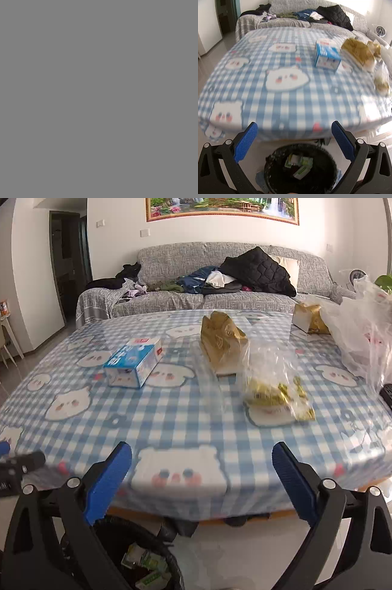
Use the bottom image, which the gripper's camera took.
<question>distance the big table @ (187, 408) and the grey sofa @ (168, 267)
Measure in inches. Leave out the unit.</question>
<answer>64.6</answer>
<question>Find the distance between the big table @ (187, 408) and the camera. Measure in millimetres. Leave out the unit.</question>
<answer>250</answer>
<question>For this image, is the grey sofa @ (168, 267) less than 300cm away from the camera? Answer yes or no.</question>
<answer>Yes</answer>
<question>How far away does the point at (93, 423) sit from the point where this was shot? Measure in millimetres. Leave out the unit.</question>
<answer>236</answer>
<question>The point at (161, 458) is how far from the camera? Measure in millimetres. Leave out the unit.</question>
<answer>193</answer>
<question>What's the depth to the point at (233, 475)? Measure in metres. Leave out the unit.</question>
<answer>0.174</answer>
